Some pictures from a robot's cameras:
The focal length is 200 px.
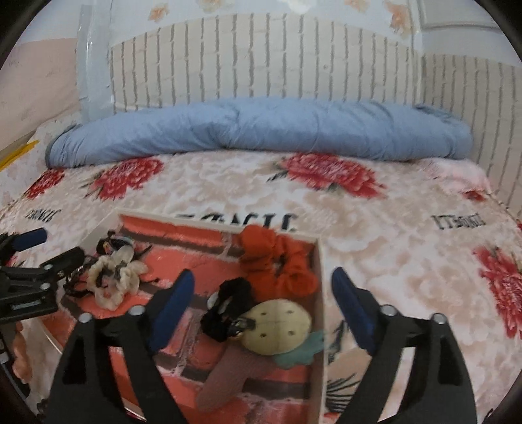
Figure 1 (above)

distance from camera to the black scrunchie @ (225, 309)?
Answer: Close to 0.159 m.
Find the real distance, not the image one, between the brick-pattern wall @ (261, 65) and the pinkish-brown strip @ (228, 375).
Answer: That's roughly 1.070 m.
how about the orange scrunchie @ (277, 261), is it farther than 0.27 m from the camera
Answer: Nope
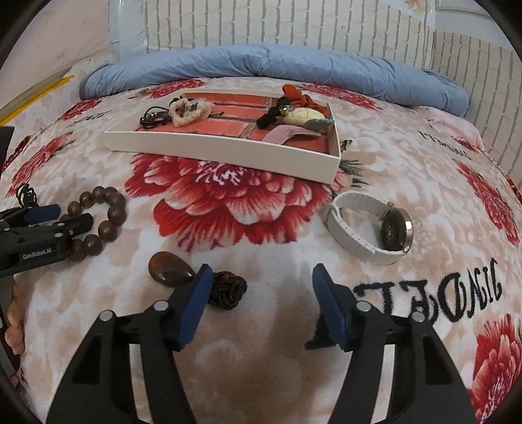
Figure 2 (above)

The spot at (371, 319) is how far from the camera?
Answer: Somewhere near 0.063 m.
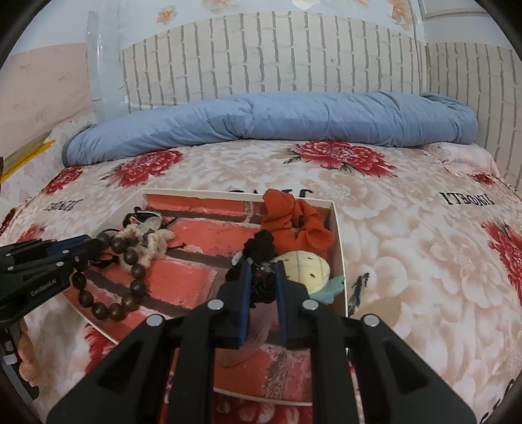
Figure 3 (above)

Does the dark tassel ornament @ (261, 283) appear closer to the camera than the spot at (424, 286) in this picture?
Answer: Yep
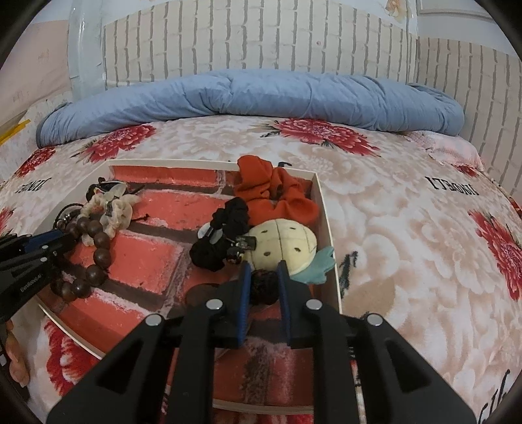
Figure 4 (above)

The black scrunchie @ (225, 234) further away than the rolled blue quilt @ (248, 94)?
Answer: Nope
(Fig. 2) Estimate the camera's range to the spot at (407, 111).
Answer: 0.587 m, roughly.
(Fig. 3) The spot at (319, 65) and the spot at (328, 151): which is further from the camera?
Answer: The farther one is the spot at (319, 65).
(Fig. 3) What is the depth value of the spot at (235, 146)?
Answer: It's 0.579 m away.
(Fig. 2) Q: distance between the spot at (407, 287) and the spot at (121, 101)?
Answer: Best guess: 0.857 m.
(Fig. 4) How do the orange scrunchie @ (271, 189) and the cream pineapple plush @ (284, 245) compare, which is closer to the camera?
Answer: The cream pineapple plush, it seems.
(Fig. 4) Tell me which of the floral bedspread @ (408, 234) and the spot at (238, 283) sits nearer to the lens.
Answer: It looks like the spot at (238, 283) is nearer.
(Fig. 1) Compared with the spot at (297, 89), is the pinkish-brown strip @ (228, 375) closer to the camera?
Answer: Yep
